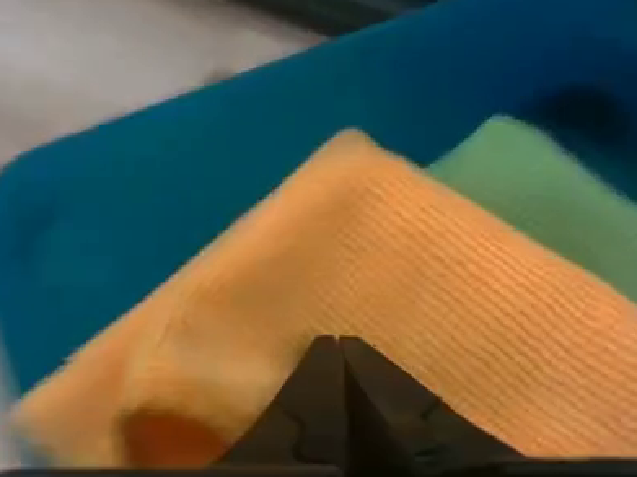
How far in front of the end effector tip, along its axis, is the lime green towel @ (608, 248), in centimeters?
1.6 centimeters.
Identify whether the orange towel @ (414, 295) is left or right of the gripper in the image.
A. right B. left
A.
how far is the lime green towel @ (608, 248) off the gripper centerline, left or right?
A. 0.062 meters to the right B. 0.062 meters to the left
A.
